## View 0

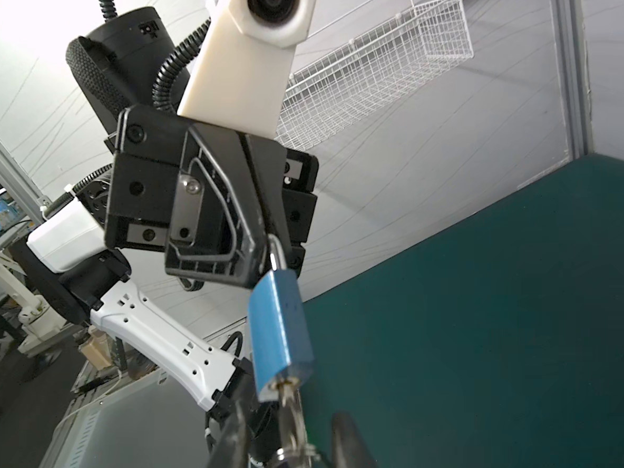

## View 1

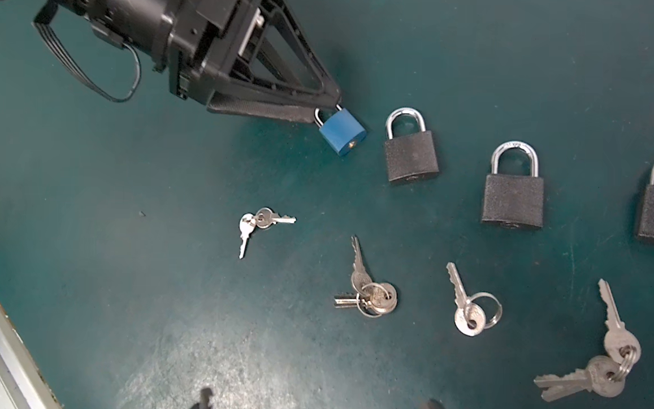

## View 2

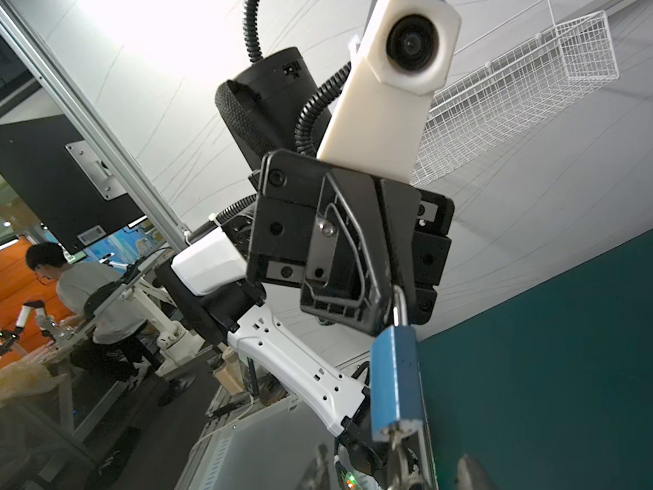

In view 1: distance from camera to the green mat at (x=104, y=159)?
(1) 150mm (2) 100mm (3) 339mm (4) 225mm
3

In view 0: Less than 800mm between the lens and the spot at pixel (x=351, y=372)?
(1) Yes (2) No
1

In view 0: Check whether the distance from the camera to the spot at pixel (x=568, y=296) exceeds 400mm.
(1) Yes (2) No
1

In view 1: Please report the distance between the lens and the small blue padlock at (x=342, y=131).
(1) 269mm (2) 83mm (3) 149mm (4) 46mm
1

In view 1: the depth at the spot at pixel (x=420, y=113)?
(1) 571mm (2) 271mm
2

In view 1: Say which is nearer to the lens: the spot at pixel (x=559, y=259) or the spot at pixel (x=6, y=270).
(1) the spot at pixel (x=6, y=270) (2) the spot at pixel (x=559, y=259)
2

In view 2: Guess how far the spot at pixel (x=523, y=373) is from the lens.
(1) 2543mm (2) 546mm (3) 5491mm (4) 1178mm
2

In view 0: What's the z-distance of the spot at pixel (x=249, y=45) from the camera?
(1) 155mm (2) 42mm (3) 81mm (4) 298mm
1

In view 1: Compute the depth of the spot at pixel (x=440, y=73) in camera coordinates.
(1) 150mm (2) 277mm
2

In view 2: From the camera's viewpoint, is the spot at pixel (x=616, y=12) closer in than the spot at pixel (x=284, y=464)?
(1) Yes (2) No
1

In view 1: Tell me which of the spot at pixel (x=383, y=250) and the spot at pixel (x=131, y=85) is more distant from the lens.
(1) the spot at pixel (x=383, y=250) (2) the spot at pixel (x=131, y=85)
2

